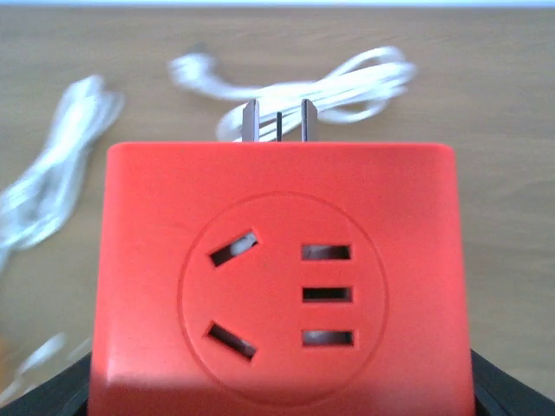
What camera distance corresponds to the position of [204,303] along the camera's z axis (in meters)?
0.050

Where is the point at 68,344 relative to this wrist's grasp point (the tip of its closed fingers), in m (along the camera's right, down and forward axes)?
(-0.172, 0.077, 0.178)

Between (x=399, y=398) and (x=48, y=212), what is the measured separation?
35.2 cm

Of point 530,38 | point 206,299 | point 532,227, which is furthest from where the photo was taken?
point 530,38

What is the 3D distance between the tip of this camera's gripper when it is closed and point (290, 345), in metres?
0.049

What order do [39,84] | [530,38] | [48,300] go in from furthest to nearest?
[39,84], [530,38], [48,300]

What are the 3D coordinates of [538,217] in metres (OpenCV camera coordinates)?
(0.211, 0.007, 0.273)

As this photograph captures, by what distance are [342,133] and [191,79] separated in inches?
6.64

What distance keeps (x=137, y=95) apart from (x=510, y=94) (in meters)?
0.390

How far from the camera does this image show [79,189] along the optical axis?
338 millimetres

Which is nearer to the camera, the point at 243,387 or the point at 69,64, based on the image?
the point at 243,387

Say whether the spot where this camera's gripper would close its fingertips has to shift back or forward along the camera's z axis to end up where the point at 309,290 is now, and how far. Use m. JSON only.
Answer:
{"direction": "back", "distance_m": 0.044}

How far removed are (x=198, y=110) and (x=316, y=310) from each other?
0.348 m

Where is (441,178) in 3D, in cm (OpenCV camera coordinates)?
(2.7, -0.5, 5.5)

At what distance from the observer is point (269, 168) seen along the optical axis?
0.055 meters

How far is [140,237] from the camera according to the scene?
52mm

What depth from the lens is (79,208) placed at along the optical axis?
0.328m

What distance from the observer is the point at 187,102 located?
37.0 cm

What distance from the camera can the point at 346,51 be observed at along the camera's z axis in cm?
37.4

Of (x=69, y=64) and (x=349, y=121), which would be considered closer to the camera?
(x=349, y=121)

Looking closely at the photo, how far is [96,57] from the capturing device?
420 mm

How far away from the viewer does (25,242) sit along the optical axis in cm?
30.9

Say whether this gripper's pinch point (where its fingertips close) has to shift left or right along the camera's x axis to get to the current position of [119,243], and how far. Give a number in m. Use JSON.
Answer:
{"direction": "left", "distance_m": 0.025}

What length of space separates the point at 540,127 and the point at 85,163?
1.454 feet

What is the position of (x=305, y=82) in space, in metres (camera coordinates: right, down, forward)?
(0.029, -0.135, 0.362)

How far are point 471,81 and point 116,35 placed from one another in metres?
0.426

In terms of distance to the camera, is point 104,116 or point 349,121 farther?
point 104,116
